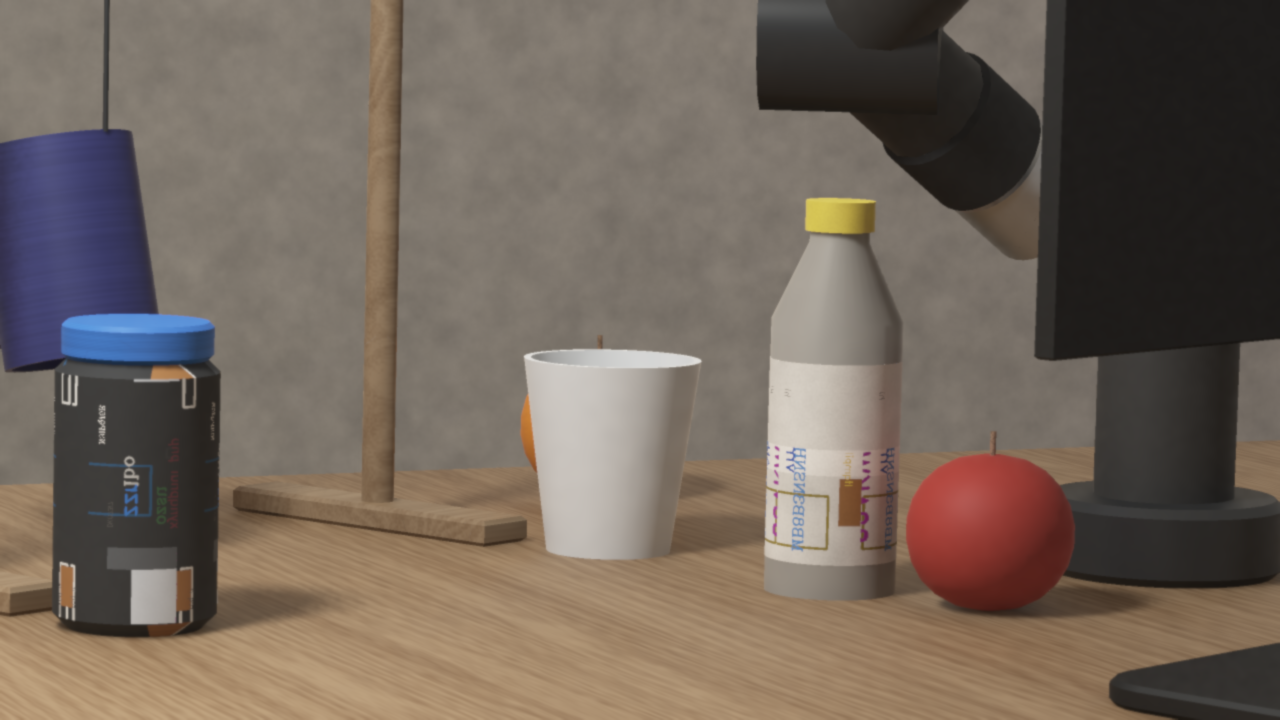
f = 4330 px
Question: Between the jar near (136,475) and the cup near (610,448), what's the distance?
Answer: About 0.30 m

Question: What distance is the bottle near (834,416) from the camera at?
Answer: About 1.85 m

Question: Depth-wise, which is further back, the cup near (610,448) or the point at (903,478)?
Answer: The point at (903,478)

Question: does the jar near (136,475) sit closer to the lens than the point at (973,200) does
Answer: Yes

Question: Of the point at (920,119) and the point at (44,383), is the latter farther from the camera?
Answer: Yes

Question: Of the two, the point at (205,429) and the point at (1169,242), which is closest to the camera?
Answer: The point at (1169,242)

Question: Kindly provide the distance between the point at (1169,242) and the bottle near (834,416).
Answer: About 0.38 m

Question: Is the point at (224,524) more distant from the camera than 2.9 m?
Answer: No

